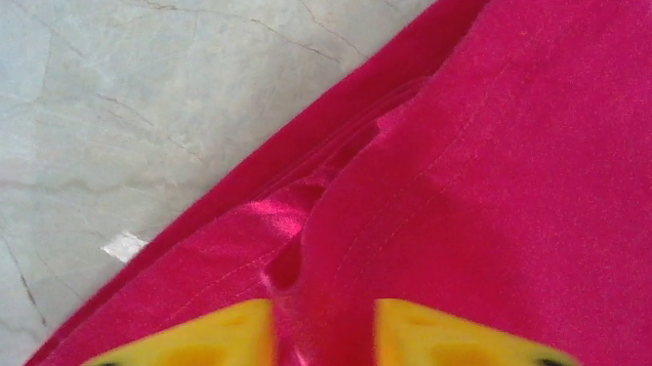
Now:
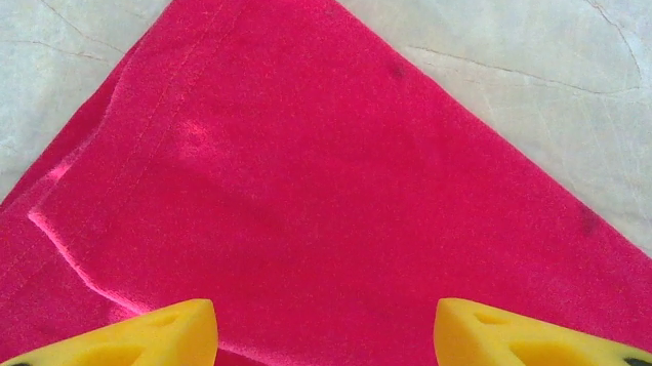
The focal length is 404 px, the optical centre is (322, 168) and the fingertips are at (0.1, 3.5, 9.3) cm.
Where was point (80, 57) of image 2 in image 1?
[305, 51]
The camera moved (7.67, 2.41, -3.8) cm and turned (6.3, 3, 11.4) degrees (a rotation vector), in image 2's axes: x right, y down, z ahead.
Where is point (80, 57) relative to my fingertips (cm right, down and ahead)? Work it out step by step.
In image 1: (305, 51)
Lens distortion: small
Without the rotation = (305, 51) rotated by (-6.3, -3, -11.4) degrees = (267, 105)
Shift in x = 267 - 80 = 187 px
Pixels from centre = 267 - 322 = -55 px
Depth = (focal length * move right - pixels from centre * move ahead) / shift = (404 * 7.67 - (-55) * (-3.8)) / 187 = (3098.68 - 209) / 187 = 2889.68 / 187 = 15.5 cm
Right of the camera = (x - centre x) * depth / focal length = (80 - 322) * 15.5 / 404 = -9.3 cm
Down from the camera = (y - centre y) * depth / focal length = (57 - 168) * 15.5 / 404 = -4.3 cm
From the fingertips = (right, down, depth) - fingertips = (-9.3, -4.3, 15.5) - (0.1, 3.5, 9.3) = (-9.4, -7.8, 6.2) cm
Would the fingertips close on that exact spot? no
